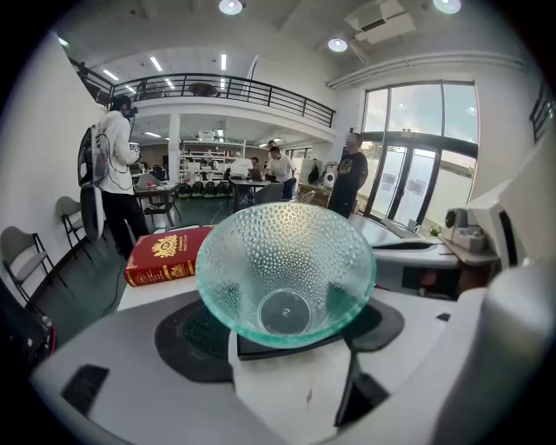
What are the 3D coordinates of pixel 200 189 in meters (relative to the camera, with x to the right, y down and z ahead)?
(-2.067, -0.849, 3.074)

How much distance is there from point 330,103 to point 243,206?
503.6 centimetres

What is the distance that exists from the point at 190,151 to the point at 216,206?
6.704ft

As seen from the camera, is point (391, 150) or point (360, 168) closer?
point (360, 168)

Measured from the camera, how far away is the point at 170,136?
2430 mm

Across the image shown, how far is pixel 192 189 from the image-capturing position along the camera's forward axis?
9.763 feet

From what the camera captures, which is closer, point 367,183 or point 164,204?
point 164,204

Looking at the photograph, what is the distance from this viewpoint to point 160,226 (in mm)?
1711

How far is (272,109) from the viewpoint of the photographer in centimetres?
303.3

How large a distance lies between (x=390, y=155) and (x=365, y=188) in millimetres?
1287

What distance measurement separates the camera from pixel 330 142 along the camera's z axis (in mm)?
4215

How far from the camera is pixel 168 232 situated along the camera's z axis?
34.3cm

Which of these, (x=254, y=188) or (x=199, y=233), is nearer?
(x=199, y=233)

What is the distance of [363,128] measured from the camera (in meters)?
3.336

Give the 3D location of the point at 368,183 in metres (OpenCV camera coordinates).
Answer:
(2.847, -1.235, 3.643)

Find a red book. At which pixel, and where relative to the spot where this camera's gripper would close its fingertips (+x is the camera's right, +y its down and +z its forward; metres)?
[168,255], offset (-0.281, 0.027, 0.151)

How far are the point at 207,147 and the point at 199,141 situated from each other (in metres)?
0.402

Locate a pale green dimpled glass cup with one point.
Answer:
(284, 271)

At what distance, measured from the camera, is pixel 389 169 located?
3.015m
